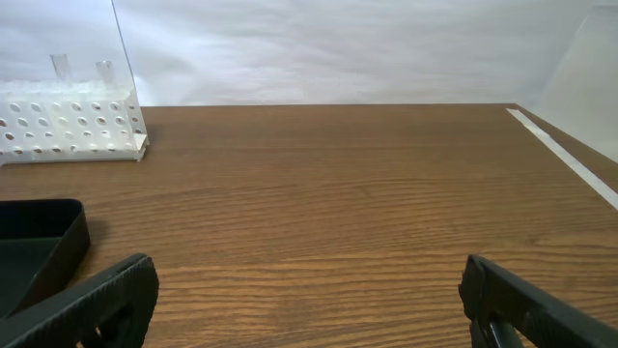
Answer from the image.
what is distance of the white perforated plastic test-tube rack at pixel (70,121) to the camera
(1) 15 in
(2) 8 in
1
How much more must the gripper move forward for its fingers to be level with the black rectangular plastic tray at pixel (43,228)? Round it.
6 in
From the jaws, how far left or right is the white perforated plastic test-tube rack at pixel (70,121)?
(1) 13 in left
(2) 13 in right
1
Does the end effector have to travel left to line up with the black rectangular plastic tray at pixel (43,228)?
(1) No
(2) Yes
2
